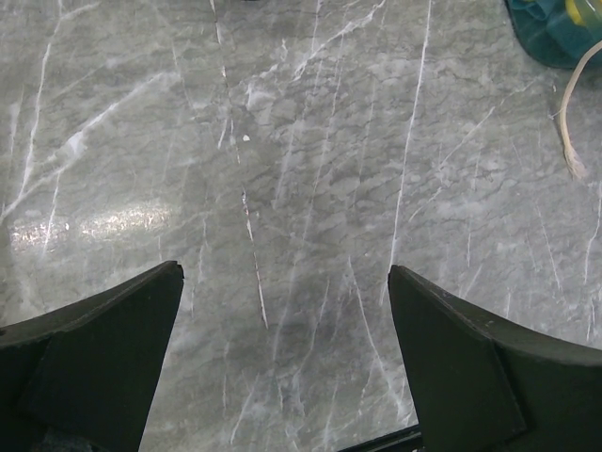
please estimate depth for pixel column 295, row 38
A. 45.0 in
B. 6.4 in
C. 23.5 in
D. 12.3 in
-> D
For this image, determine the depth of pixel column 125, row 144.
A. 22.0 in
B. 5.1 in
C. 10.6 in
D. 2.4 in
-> C
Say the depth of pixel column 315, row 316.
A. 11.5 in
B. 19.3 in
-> A
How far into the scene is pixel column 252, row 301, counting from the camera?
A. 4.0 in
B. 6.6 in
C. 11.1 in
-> C
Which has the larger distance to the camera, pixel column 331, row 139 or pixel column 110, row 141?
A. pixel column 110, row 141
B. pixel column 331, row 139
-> B
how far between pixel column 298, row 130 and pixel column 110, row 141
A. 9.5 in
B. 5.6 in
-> B
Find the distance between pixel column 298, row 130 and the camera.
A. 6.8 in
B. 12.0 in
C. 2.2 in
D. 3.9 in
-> B
